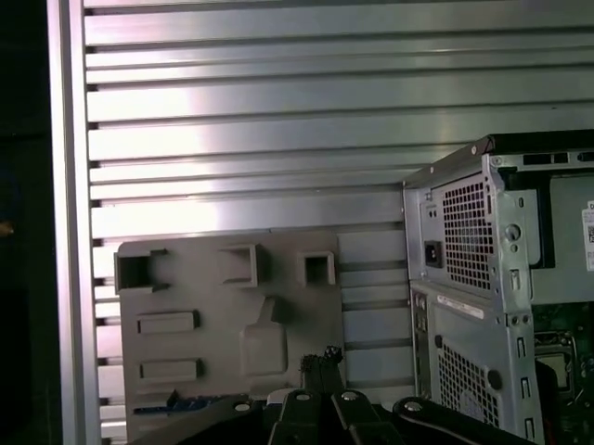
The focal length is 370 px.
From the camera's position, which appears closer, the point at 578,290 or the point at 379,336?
the point at 578,290

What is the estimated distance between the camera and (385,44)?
38.1 centimetres

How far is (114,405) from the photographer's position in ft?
1.19

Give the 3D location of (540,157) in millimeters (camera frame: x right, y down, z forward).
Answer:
(142, -41, 210)

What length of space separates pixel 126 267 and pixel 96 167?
116 mm

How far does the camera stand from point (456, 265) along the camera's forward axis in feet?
0.96

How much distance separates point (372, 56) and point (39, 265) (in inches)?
48.44

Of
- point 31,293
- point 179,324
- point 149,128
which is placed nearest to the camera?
point 179,324

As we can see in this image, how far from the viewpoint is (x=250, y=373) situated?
22.4cm

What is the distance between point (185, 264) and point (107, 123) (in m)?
0.17

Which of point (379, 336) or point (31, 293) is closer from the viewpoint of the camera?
point (379, 336)

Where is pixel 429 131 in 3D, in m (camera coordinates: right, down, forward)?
(0.138, -0.100, 0.379)

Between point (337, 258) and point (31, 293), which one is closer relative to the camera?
point (337, 258)

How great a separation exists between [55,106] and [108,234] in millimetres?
143

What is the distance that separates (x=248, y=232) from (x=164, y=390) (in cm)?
17.5

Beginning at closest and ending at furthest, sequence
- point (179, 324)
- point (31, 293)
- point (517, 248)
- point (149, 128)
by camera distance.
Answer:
point (517, 248)
point (179, 324)
point (149, 128)
point (31, 293)

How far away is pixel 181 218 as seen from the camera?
0.37m

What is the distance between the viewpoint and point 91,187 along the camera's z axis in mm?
370

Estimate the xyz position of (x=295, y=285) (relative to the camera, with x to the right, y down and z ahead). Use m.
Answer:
(0.000, 0.057, 0.364)

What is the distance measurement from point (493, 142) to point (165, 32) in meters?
0.34

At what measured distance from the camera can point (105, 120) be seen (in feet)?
1.23

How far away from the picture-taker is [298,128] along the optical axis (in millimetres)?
376

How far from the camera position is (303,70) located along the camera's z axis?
1.242 ft
